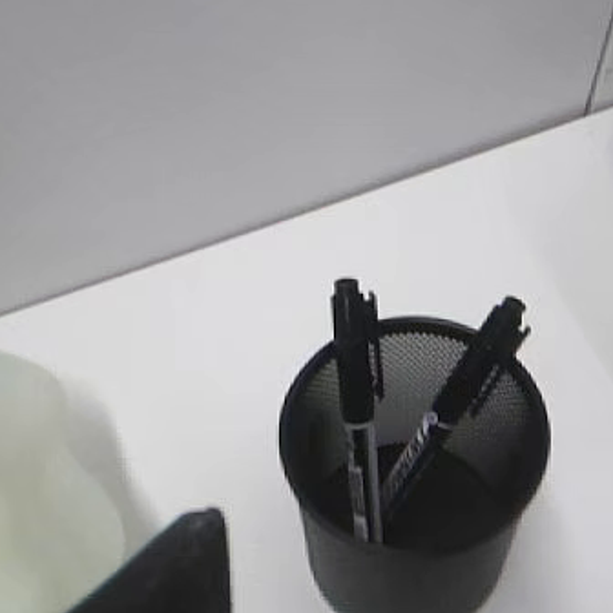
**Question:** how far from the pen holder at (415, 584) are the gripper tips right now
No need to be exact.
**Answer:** 15 cm.

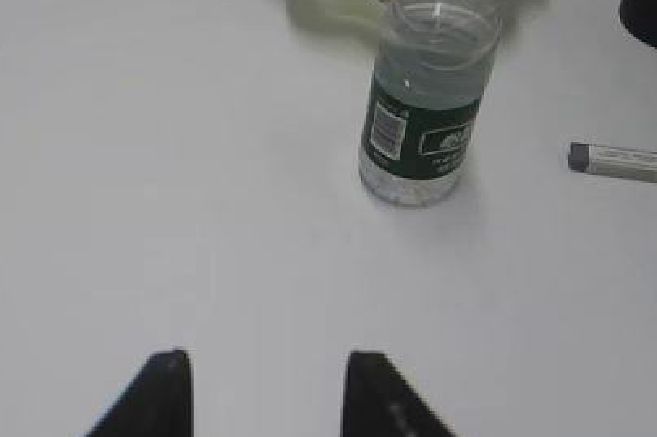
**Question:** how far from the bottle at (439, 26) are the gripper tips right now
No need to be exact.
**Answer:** 29 cm.

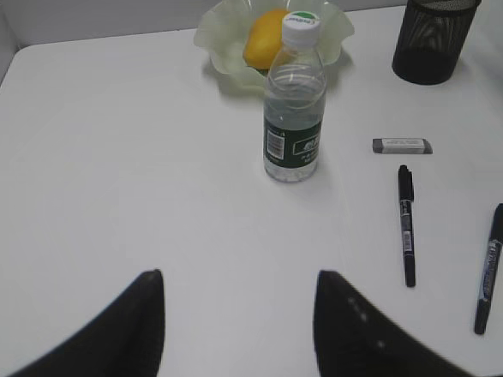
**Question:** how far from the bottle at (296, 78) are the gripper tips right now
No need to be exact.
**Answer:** 28 cm.

